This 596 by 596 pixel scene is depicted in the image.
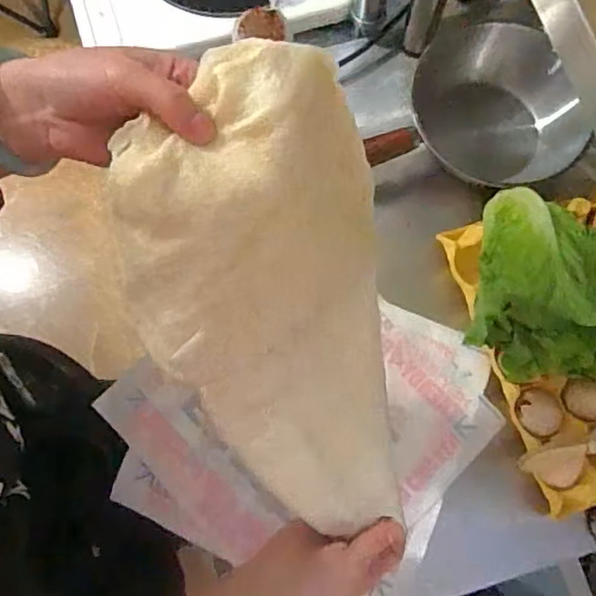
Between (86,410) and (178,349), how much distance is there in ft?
0.875

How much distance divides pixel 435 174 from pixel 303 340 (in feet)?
1.242

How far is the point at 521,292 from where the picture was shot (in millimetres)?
488

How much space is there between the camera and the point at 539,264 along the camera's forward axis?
19.33 inches

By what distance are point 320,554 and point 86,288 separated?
1.097 metres

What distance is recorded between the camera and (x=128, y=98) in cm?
29.5

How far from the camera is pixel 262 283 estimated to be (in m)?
0.332

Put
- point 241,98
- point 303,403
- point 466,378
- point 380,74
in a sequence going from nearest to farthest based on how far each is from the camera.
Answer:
point 241,98, point 303,403, point 466,378, point 380,74

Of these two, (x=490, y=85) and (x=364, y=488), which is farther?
(x=490, y=85)

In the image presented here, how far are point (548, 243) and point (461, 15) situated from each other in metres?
0.357

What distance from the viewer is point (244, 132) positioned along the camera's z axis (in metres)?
0.304

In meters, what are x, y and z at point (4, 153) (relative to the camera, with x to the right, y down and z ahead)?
(-0.164, -0.080, 0.323)

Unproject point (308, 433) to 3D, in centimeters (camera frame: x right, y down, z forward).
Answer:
(0.7, 8.8, 37.9)

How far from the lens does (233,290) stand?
32.6 centimetres

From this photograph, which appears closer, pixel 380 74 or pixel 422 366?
pixel 422 366

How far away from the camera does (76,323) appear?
1.366 metres

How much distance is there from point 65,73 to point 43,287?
3.838 ft

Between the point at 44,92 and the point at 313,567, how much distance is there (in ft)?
1.145

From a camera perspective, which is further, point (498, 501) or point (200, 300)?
point (498, 501)

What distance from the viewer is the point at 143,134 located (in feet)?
0.974

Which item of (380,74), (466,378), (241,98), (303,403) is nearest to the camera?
(241,98)

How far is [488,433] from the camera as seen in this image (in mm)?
553

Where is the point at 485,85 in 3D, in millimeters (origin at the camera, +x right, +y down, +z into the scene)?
(204, -232, 638)
